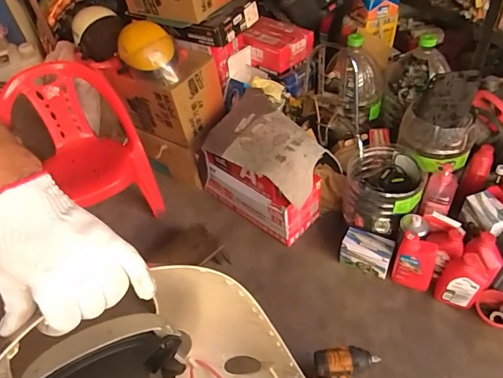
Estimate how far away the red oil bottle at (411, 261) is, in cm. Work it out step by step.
Edge pixels: (423, 239), (407, 287)
Real size: about 15.6 cm
Size in pixels = sqrt((423 - 407)^2 + (287 - 239)^2) = 51 px
Focal length: about 400 px
Distance = focal length * real size / size in pixels = 400 * 15.6 / 51 = 122.4 cm
